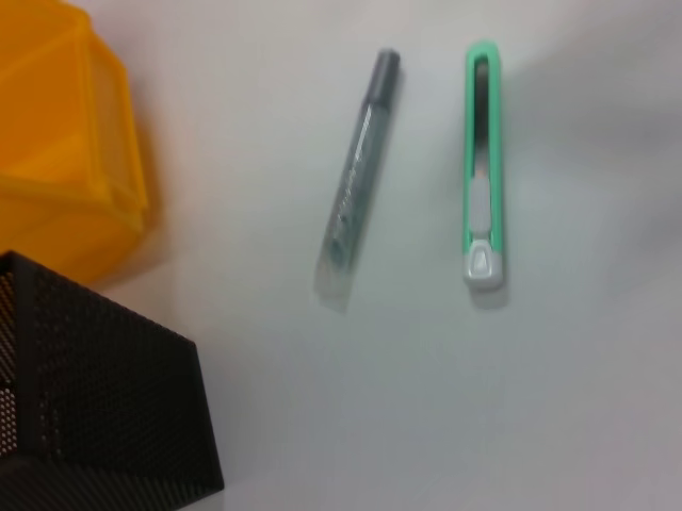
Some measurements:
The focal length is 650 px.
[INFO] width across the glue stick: 1.9 cm
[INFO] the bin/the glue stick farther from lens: the bin
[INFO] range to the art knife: 31.2 cm
